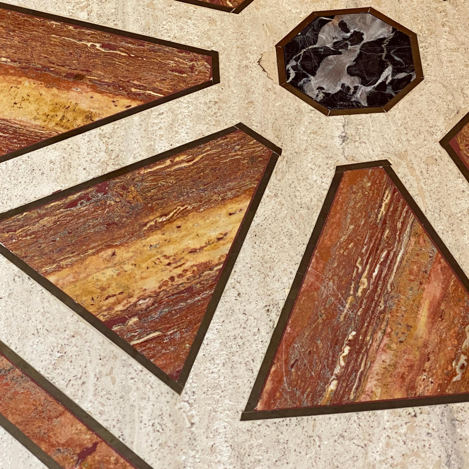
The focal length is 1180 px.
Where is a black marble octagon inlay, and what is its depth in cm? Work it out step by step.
Pixel: (349, 62)
Endpoints: (277, 60), (419, 64)
Apparent span = √((419 - 277)² + (64 - 60)²) = 142 px
Physical span ≈ 13.0 cm
Depth = focal length · physical span / apparent span = 1180 · 13.0 / 142 = 108.0 cm
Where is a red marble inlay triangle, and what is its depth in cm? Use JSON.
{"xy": [382, 313], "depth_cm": 93.7}
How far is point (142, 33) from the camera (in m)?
1.078
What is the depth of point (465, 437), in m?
0.888
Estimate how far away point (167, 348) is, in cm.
91.8
